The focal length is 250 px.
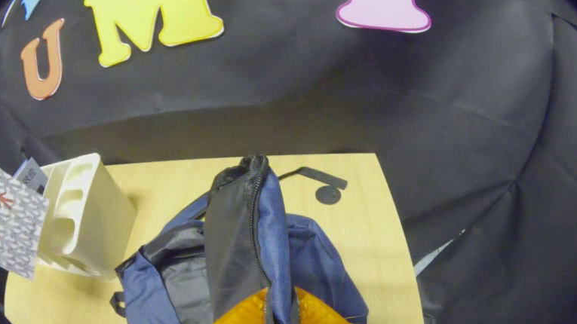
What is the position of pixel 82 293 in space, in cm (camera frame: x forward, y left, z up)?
(33.2, 47.0, -30.7)

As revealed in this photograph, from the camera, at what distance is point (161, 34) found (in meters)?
0.430

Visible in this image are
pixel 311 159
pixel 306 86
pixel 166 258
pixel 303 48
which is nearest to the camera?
pixel 166 258

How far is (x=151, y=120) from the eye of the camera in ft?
1.866

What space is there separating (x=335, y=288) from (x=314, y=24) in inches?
19.83

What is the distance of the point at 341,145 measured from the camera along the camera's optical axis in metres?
0.627

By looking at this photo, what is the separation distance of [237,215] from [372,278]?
0.336 metres

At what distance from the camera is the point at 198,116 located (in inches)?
21.96

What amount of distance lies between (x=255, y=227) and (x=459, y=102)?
560 mm

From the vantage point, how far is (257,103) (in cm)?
52.9

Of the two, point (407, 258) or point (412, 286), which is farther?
point (407, 258)

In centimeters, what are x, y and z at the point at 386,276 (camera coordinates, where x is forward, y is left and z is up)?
(36.6, -17.6, -21.7)

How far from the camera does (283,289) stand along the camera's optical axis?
4.40 inches

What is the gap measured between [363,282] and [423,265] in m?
0.718

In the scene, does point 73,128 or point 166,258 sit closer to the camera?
point 166,258

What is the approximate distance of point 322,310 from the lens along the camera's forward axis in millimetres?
100

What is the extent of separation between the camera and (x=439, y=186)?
618 mm

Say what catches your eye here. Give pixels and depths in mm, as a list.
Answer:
- blue-and-black fabric schoolbag (247, 240): 136 mm
